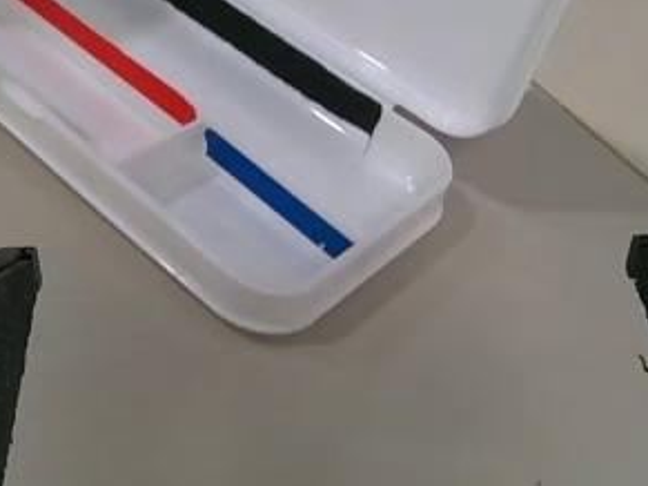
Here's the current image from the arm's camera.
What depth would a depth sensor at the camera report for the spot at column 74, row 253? around 0.232 meters
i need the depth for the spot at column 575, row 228 around 0.293 meters
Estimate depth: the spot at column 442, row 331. around 0.245 meters
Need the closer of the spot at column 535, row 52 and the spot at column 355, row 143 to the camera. the spot at column 535, row 52
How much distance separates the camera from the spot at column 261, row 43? around 0.293 meters
